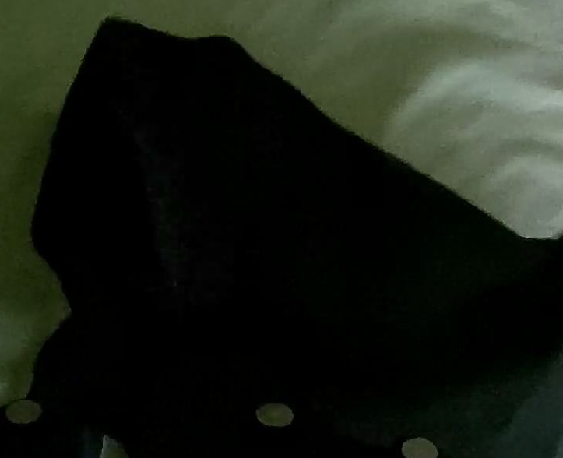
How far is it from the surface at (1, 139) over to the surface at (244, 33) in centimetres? Close to 11.6 cm.
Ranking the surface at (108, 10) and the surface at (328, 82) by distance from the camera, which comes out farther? The farther one is the surface at (328, 82).
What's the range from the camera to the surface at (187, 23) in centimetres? It's 18.5 cm away.
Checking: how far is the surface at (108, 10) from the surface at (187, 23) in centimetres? Looks like 3.4 cm.
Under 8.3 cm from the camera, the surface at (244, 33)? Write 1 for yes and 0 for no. 0
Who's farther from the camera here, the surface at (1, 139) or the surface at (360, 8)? The surface at (360, 8), by depth.
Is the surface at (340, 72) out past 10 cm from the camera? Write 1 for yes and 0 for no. 1
